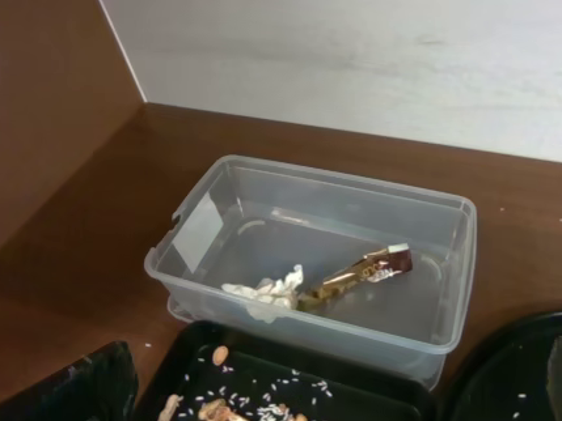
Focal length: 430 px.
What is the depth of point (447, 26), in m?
0.55
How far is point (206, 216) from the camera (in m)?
0.51
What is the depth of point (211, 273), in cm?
53.2
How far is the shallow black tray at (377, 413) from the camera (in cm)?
42.2
